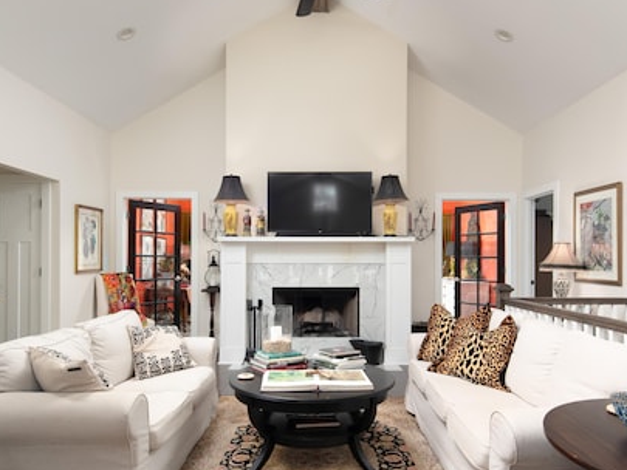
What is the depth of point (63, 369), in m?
2.342
